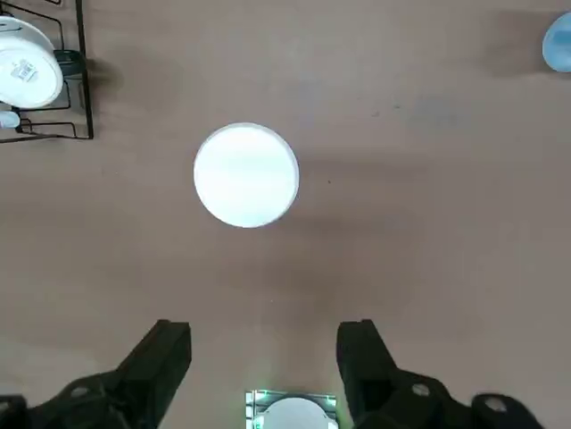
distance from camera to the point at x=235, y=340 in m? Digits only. 0.718
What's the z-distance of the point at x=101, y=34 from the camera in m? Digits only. 0.548
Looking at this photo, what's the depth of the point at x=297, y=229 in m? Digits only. 0.631
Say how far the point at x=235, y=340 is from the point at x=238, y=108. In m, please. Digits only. 0.462
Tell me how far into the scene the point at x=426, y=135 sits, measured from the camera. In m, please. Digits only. 0.566
